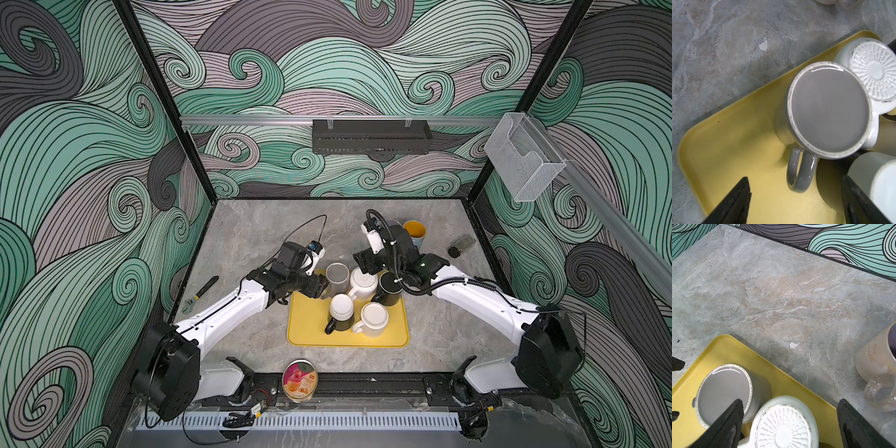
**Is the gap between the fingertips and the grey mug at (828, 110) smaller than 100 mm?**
Yes

